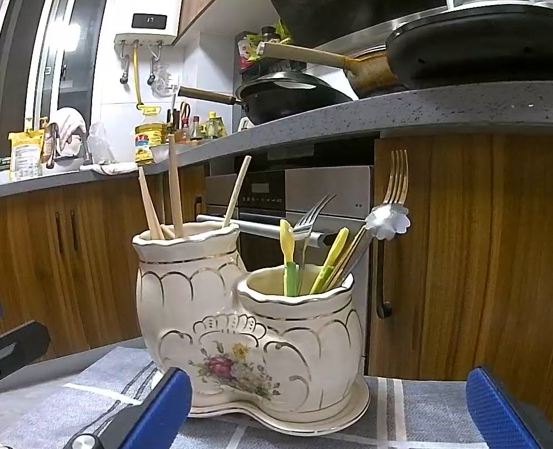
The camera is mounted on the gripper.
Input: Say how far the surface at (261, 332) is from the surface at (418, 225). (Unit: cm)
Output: Roughly 26.4 centimetres
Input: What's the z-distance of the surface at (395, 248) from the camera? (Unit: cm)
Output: Roughly 42.0 centimetres
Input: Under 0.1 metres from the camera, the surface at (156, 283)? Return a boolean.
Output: False
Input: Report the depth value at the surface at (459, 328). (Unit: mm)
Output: Roughly 345 millimetres
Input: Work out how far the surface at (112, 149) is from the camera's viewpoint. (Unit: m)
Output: Roughly 1.624 metres
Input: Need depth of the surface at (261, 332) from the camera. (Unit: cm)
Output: Roughly 20.6 centimetres
